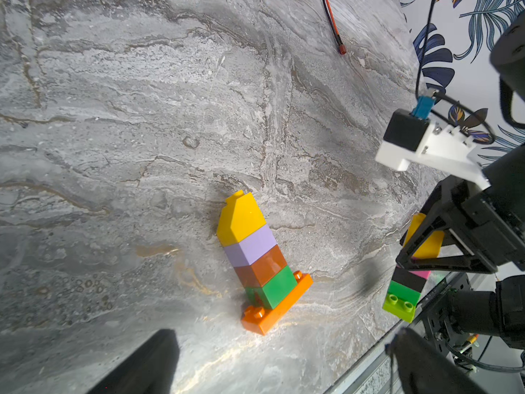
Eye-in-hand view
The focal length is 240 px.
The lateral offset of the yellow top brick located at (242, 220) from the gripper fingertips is 1.4 inches left.
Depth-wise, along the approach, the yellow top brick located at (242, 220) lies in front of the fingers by 4.3 inches.
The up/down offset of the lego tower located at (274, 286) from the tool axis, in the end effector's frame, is 2.3 inches down.
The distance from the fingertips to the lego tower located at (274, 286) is 4.2 inches.
